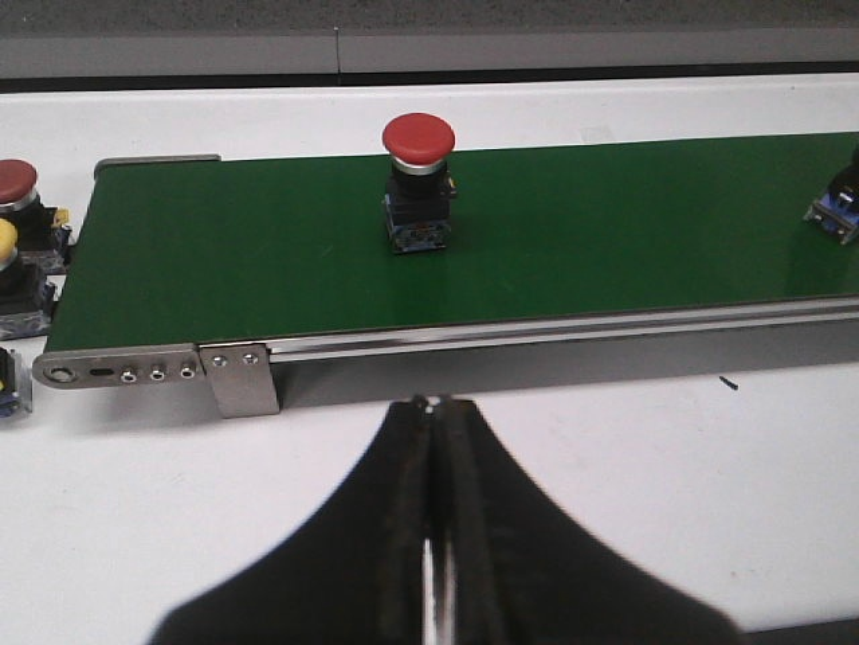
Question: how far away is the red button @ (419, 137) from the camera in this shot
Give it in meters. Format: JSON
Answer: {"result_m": 0.35}

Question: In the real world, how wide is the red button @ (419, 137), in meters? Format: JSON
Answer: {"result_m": 0.04}

